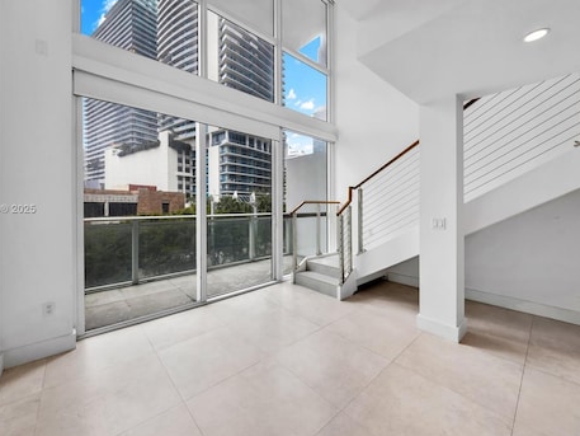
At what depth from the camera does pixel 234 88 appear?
356 cm

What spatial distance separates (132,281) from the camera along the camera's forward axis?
368cm

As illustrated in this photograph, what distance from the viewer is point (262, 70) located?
408cm

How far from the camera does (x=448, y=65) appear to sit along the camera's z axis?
2054mm

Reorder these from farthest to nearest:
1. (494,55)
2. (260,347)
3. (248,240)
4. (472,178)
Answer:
(248,240), (472,178), (260,347), (494,55)

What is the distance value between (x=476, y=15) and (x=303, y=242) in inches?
151

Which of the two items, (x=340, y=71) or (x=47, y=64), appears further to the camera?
(x=340, y=71)

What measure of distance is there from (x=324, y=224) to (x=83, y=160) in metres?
3.84

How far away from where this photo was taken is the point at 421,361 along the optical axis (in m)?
2.26

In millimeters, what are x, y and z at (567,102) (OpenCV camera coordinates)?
(2873, -1210, 2879)

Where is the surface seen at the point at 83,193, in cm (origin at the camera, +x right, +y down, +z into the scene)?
(-202, -24, 251)

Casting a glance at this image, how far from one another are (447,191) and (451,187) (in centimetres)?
5

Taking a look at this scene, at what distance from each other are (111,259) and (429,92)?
12.5 ft

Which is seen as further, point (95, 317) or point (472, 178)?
point (472, 178)

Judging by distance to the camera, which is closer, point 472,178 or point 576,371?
point 576,371

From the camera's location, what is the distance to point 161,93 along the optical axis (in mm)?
2847

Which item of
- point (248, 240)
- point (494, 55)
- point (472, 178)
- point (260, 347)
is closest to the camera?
point (494, 55)

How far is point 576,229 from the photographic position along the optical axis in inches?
116

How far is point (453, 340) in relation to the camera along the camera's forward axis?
2607 mm

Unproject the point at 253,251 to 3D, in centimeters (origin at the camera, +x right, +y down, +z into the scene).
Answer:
(-63, 53, 438)

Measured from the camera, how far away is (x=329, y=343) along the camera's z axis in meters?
2.50

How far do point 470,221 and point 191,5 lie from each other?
421 centimetres

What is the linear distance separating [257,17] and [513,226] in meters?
4.51
